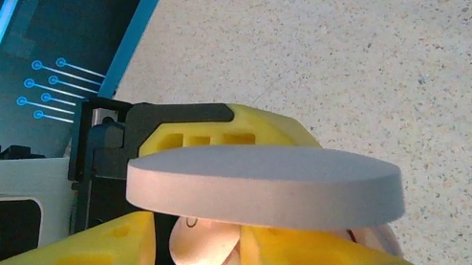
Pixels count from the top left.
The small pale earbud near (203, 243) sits 0.8 centimetres from the gripper's fingertips.
